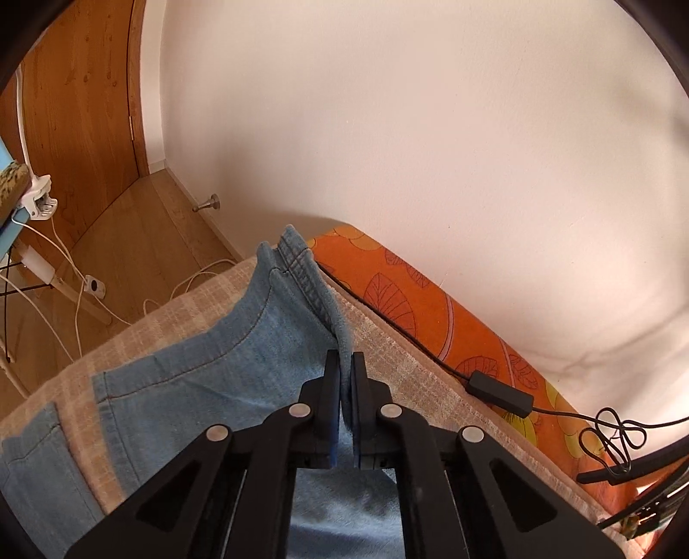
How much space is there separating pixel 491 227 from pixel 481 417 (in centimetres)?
18.0

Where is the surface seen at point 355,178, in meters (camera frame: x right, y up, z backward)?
(0.016, 0.142, -0.314)

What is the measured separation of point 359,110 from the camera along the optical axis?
257mm

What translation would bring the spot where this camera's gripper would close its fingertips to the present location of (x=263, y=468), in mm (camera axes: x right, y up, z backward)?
(-20, -9, 78)

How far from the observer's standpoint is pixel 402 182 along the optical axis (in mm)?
274

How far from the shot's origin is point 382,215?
0.32 m

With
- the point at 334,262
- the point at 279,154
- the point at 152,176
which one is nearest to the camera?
the point at 334,262

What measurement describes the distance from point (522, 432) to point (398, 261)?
0.23m

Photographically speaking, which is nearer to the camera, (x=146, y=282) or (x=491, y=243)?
(x=491, y=243)

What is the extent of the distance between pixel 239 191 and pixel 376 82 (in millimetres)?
422

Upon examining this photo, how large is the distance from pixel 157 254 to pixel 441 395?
84.7cm

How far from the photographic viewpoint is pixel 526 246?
0.688 feet

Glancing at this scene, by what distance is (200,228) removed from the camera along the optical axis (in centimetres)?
78.1

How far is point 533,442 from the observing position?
0.17 meters

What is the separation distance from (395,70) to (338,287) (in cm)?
24.1

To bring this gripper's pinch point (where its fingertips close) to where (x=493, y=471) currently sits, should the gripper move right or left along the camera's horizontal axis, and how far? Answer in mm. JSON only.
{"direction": "right", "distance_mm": 41}

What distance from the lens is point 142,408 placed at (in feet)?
0.45

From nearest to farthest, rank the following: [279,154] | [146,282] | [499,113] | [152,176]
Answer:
1. [499,113]
2. [279,154]
3. [146,282]
4. [152,176]

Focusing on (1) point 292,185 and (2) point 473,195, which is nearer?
(2) point 473,195

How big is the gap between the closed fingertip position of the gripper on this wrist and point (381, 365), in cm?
8.5

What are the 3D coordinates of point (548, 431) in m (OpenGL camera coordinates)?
(0.211, -0.145, -0.181)

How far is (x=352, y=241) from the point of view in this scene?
31.2 centimetres

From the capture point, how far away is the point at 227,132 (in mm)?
466

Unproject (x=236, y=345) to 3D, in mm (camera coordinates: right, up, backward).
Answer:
(-82, -42, -187)

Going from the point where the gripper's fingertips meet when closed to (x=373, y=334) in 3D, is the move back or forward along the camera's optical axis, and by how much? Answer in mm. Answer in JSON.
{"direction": "forward", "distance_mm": 93}

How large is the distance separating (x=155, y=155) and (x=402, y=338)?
1407 mm

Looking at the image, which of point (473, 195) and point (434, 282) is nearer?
point (473, 195)
